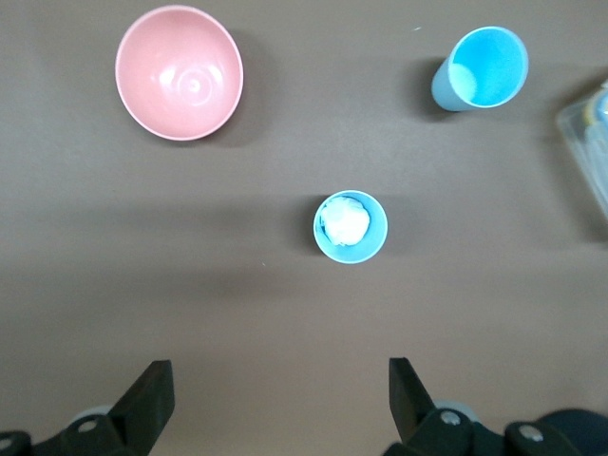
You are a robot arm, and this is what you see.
**Question:** What's the distance from the claw tips to the light-blue cup at pixel <482, 75>? In meters, please.
**Answer:** 0.407 m

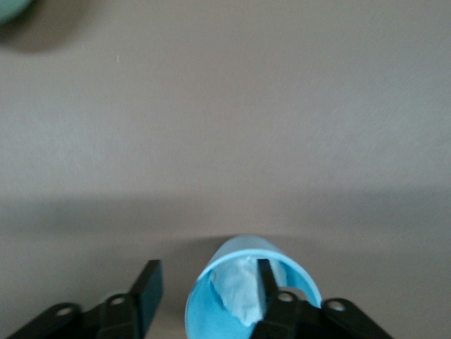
**Question:** What's the distance from the claw tips to the light-blue cup at pixel <208, 320>? In meters, please.
**Answer:** 0.049 m

